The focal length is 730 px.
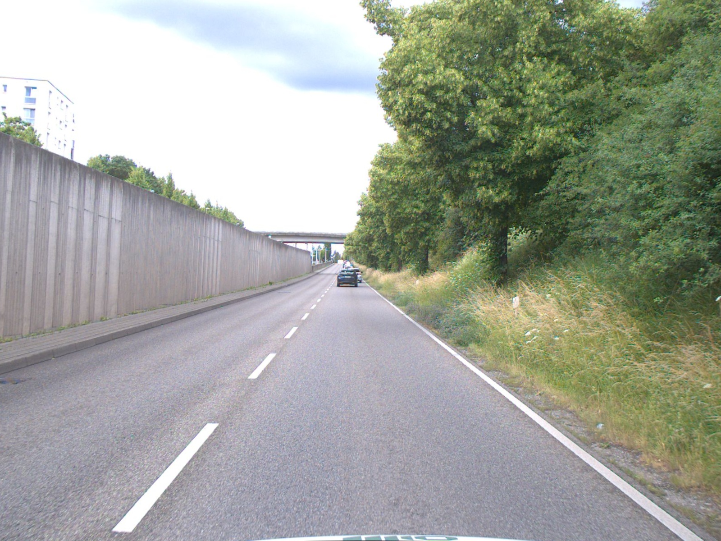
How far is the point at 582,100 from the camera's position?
1725 cm

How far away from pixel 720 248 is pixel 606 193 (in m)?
3.90

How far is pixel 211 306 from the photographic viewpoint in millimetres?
26170

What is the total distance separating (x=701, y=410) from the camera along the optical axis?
20.7 feet

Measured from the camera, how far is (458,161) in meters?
18.9

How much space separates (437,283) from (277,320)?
28.6ft

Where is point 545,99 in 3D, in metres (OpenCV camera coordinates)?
(4.52, -3.97, 17.72)

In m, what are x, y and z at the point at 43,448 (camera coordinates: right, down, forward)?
(-2.72, 1.46, 6.25)

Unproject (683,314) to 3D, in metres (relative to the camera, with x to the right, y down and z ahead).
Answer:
(4.34, 0.56, 9.76)

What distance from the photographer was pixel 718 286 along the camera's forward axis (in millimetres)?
9885

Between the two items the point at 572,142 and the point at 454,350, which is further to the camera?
the point at 572,142

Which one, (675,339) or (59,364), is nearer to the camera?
(675,339)

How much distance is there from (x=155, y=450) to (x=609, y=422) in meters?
4.33

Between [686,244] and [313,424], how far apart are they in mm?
5512

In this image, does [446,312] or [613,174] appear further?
[446,312]

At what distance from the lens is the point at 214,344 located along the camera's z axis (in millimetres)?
14755

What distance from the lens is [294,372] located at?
35.7 feet

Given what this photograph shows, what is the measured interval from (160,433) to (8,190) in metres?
7.31

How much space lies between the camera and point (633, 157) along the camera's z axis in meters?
12.1

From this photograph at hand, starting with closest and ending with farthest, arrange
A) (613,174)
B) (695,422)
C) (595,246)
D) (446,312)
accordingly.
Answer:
(695,422) → (613,174) → (595,246) → (446,312)

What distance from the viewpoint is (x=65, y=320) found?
48.9 feet

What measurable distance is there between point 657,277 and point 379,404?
5.13m

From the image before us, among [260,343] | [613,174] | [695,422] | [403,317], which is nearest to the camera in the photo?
[695,422]
